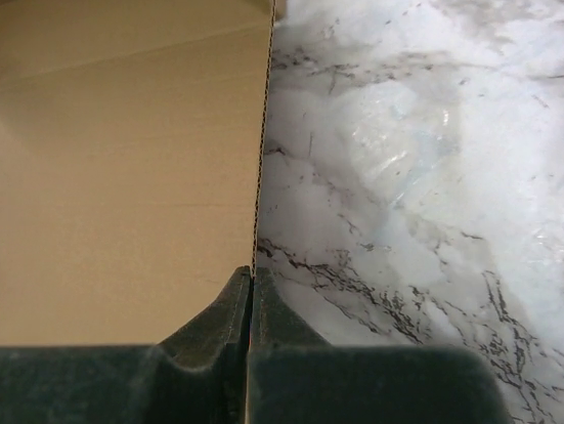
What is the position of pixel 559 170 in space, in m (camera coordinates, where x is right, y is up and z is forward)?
(0.106, 0.016, 0.154)

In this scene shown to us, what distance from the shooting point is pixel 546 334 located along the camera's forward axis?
6.11 inches

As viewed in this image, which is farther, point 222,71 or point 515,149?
point 222,71

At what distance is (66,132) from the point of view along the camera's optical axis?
10.14 inches

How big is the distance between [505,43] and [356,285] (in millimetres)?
117

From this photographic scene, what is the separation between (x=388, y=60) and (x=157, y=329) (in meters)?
0.179

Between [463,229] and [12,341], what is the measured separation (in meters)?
0.290

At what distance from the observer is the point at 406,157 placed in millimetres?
177

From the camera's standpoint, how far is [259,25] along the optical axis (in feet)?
0.662

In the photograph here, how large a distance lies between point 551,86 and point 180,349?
0.164 metres

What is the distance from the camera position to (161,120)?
226mm

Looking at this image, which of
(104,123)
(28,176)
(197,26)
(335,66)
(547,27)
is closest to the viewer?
(547,27)

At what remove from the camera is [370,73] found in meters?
0.184

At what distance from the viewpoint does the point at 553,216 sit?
0.155 m

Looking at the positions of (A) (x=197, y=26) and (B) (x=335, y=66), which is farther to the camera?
(A) (x=197, y=26)

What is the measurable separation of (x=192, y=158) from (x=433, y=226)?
0.125 meters

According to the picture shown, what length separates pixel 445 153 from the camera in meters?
0.171

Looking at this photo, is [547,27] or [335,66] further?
[335,66]

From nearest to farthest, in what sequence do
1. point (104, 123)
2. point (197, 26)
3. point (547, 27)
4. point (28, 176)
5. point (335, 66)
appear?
point (547, 27) < point (335, 66) < point (197, 26) < point (104, 123) < point (28, 176)

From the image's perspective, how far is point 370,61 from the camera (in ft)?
0.603

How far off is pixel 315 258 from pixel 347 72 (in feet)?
0.290

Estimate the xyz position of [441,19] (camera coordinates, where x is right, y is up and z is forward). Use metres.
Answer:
(0.067, 0.081, 0.171)

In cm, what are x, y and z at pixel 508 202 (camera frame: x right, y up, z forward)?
(9.0, 0.4, 16.1)
